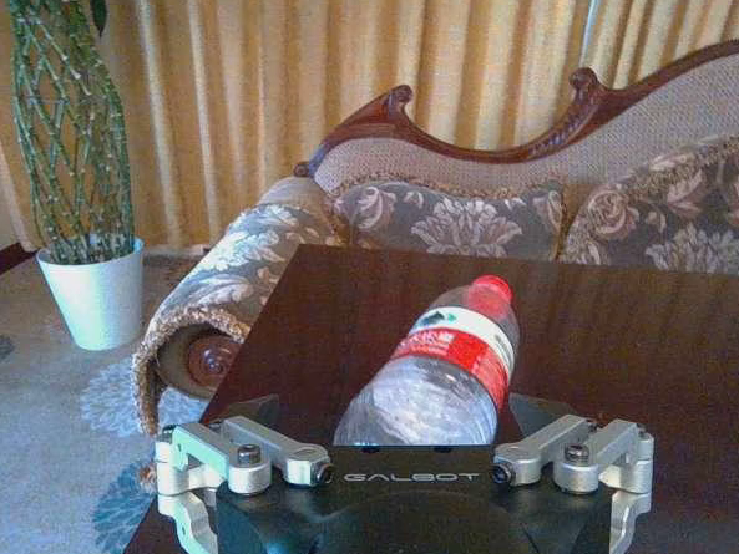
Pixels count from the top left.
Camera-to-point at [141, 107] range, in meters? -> About 2.11 m.
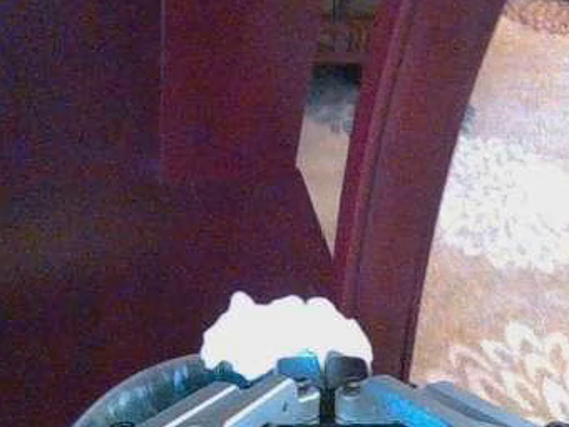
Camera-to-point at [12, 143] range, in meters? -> About 0.72 m.
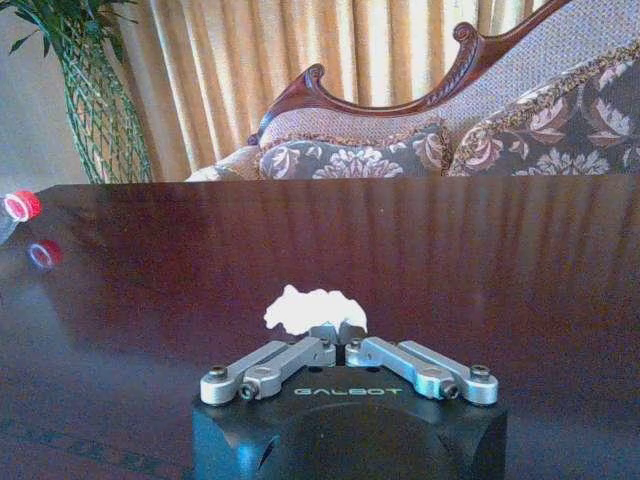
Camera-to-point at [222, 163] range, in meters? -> About 1.56 m.
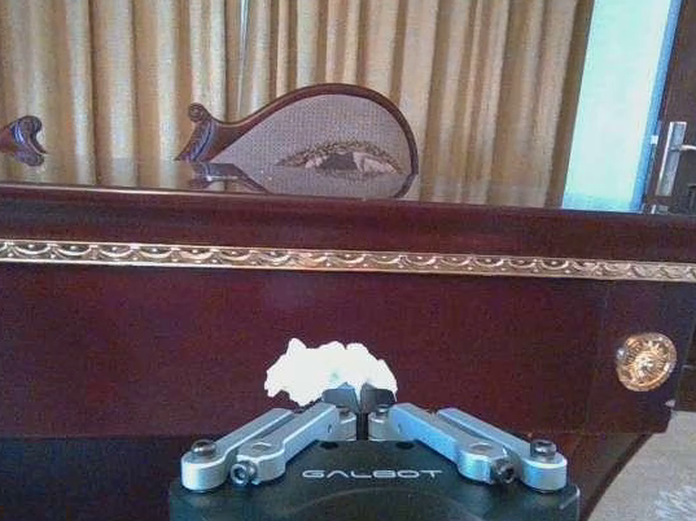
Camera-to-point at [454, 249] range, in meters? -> About 0.30 m.
